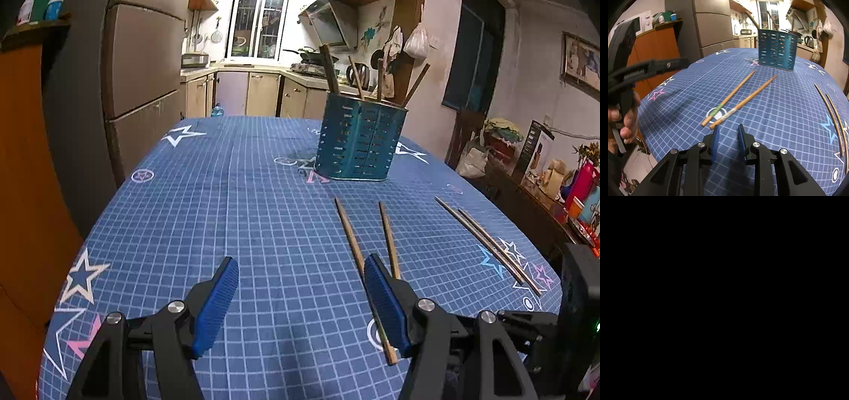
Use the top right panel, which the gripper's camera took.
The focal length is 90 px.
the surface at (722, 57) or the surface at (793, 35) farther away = The surface at (722, 57)
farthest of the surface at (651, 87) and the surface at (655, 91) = The surface at (651, 87)
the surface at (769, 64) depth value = 29.6cm
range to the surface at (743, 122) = 13.9cm
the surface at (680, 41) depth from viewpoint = 73.4cm
